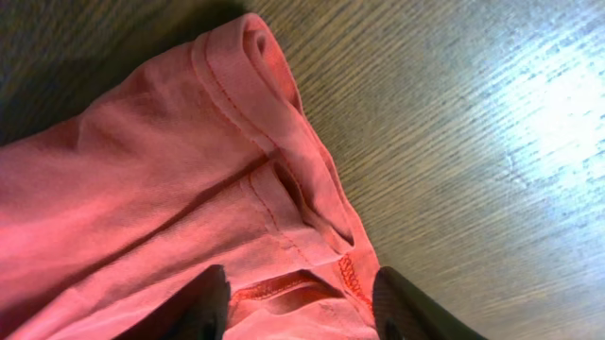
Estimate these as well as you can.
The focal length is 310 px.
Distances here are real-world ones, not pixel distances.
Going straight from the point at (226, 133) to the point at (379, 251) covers 4 inches.
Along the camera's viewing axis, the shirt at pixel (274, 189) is 5 inches out.
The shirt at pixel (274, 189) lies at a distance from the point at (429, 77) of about 3 inches.
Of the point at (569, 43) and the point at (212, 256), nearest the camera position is the point at (569, 43).
